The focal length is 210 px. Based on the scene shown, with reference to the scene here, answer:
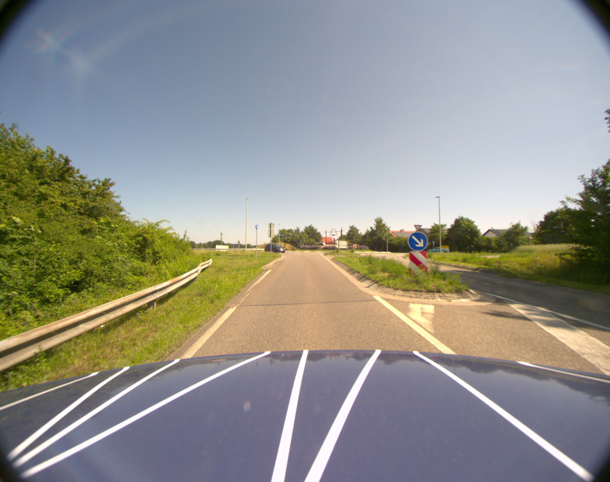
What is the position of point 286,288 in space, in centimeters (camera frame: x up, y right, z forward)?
(-162, -72, 762)

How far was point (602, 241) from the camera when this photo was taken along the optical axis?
9.96 m

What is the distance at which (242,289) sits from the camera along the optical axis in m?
7.41

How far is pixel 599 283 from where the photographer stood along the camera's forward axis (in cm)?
911

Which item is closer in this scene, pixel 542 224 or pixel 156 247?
pixel 156 247

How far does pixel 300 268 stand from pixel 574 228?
14827mm

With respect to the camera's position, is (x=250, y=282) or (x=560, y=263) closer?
(x=250, y=282)

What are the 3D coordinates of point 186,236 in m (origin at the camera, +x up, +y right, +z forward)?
(0.63, -10.96, 19.68)

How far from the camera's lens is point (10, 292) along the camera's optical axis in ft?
14.5

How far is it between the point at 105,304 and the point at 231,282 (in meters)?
3.70

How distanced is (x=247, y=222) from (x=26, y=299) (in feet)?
90.4

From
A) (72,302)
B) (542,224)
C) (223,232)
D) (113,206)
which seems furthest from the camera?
(542,224)

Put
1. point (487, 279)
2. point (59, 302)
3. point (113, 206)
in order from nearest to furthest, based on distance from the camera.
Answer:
point (59, 302), point (487, 279), point (113, 206)

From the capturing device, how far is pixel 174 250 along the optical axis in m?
16.2

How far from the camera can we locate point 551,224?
4824 centimetres

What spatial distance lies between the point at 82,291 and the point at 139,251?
377cm

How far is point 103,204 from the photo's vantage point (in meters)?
14.7

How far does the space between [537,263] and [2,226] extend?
78.0 feet

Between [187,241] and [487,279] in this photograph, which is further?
[187,241]

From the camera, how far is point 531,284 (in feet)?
26.5

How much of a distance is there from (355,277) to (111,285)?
9.27 metres

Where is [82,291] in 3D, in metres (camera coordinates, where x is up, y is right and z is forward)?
(-1.92, -9.05, 8.68)

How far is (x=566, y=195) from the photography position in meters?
12.2
